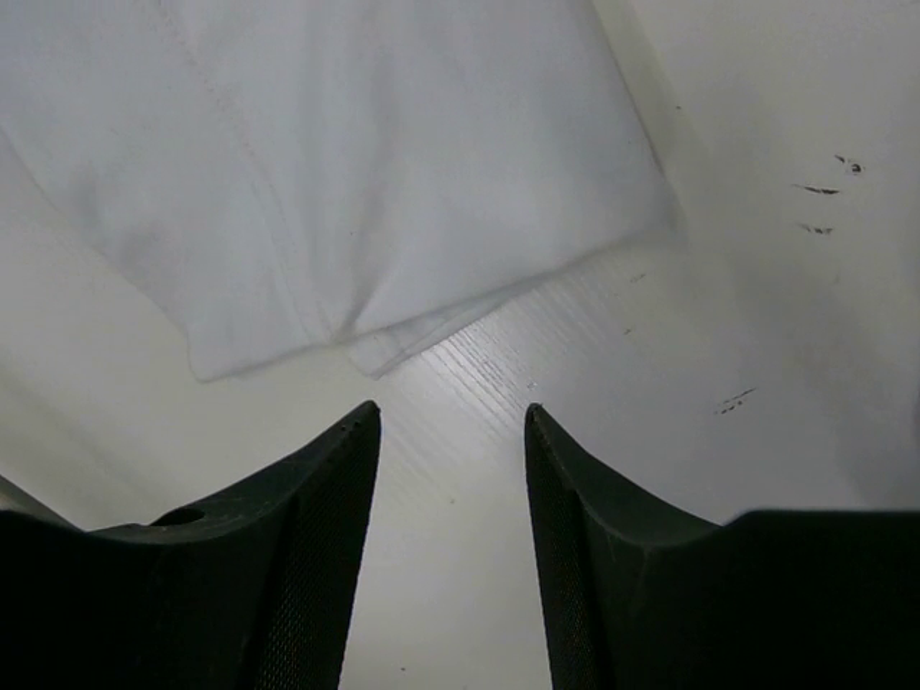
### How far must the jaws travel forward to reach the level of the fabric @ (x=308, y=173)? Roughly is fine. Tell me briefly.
Approximately 10 cm.

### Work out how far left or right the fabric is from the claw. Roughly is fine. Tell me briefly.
Estimate: 6 cm left.

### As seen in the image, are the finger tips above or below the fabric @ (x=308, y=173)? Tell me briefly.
The finger tips appear below the fabric @ (x=308, y=173) in the image.

